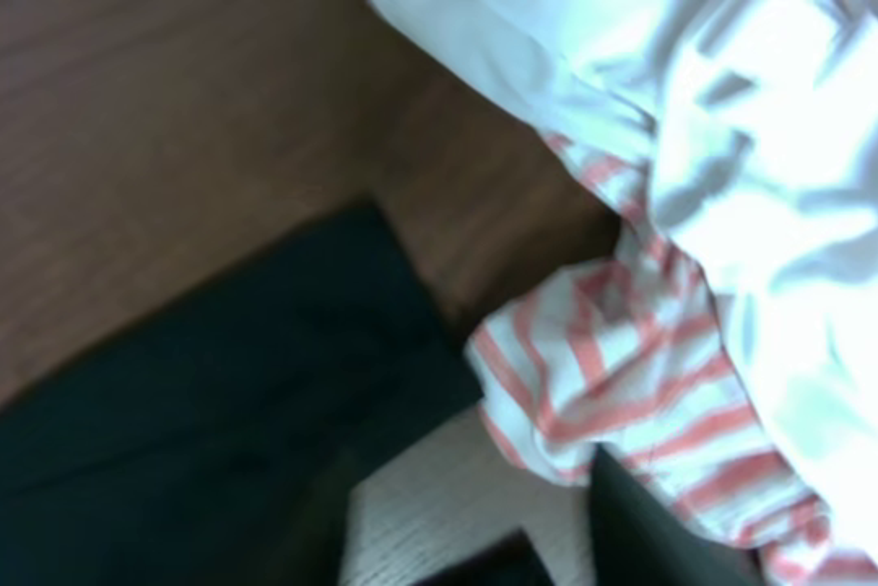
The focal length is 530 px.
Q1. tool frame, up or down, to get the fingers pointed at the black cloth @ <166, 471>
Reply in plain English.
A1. It's down in the gripper's frame.

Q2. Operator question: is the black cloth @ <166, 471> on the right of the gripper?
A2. No

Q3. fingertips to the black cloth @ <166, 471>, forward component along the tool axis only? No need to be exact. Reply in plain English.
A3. Around 9 cm to go.

